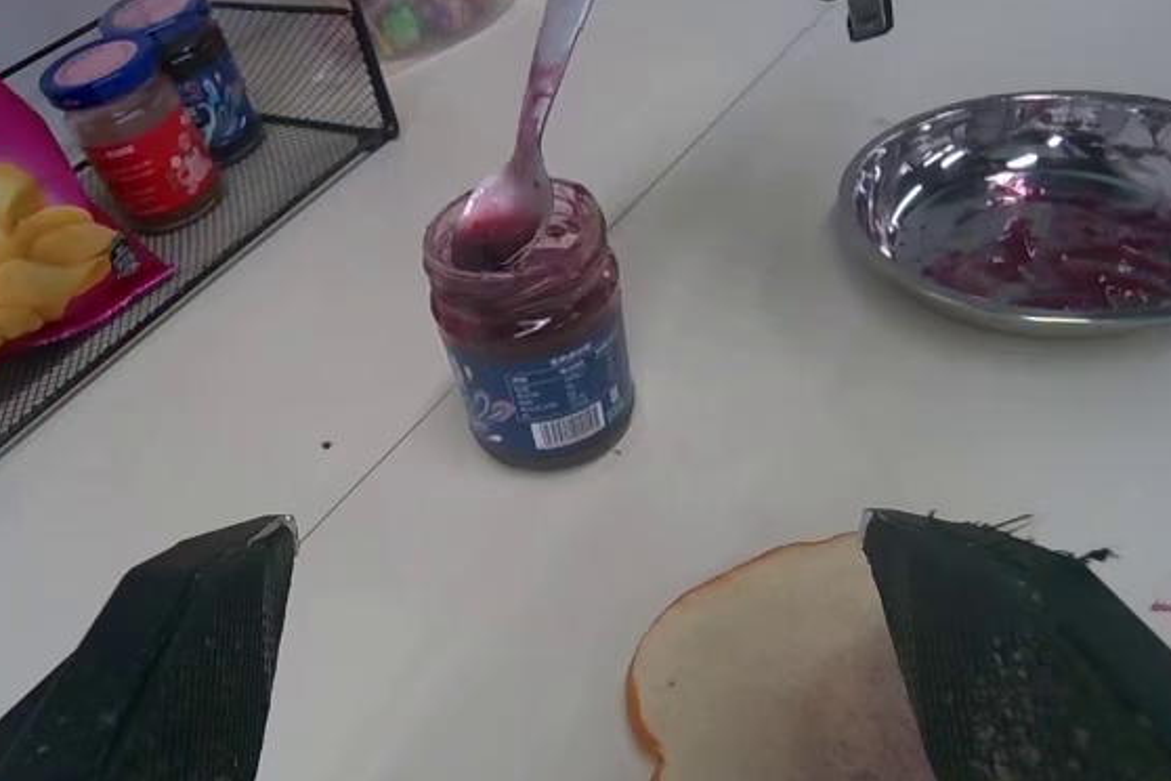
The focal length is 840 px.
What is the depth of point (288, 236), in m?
0.407
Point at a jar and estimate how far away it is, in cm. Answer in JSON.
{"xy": [529, 328], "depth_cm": 23.1}
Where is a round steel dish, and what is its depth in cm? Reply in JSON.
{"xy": [1025, 192], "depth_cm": 30.7}
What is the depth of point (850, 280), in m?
0.306
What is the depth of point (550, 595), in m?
0.242
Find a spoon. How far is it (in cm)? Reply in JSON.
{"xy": [506, 210], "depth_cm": 23.5}
